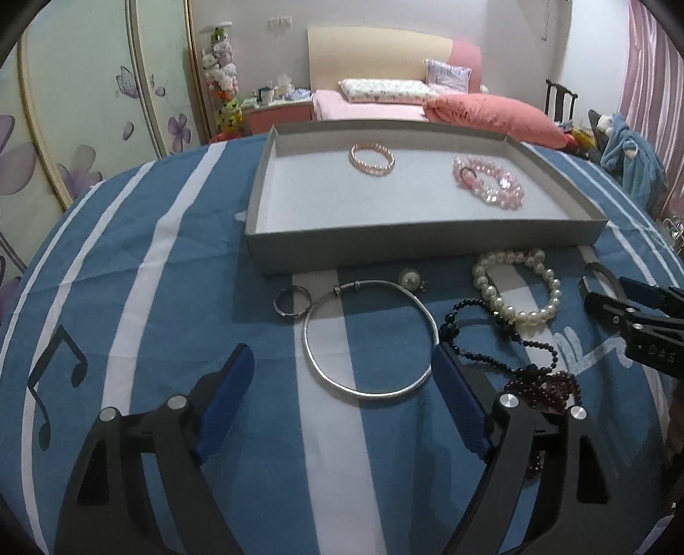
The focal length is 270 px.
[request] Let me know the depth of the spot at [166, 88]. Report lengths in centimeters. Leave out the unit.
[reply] 103.0
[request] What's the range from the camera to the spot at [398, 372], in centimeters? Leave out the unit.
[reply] 12.4
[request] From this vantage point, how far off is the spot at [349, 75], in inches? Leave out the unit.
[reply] 64.0
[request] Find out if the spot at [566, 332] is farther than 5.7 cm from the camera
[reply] Yes
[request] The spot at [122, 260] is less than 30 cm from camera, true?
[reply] Yes
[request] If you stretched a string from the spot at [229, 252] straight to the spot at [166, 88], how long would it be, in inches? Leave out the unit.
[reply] 66.1
